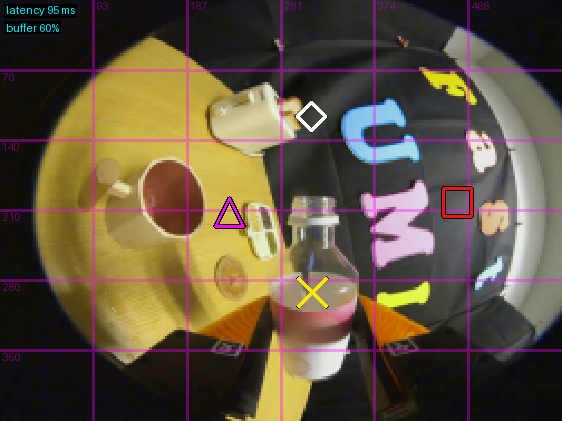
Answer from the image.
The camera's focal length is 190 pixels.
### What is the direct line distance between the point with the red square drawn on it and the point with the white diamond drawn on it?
About 749mm, straight-line.

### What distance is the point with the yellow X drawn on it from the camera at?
95mm, roughly.

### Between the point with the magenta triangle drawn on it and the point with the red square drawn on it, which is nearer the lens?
Looks like the point with the magenta triangle drawn on it.

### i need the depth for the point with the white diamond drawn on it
The depth is 671mm.

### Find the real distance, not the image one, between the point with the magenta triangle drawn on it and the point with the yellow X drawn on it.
My estimate is 299mm.

